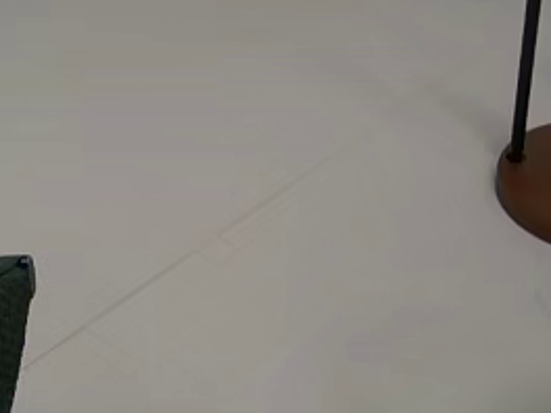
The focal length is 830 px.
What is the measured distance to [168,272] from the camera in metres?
0.37

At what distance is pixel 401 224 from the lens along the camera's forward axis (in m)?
0.38

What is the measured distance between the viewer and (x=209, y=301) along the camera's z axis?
1.145 feet

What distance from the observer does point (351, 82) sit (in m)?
0.49

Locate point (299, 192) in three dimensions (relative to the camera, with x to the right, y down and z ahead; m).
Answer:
(0.011, -0.007, 0.407)

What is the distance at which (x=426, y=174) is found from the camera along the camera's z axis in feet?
1.34

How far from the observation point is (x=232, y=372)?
1.031 ft

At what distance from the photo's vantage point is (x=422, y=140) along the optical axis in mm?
435

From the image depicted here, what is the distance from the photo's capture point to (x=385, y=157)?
0.42 metres

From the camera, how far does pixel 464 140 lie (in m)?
0.43
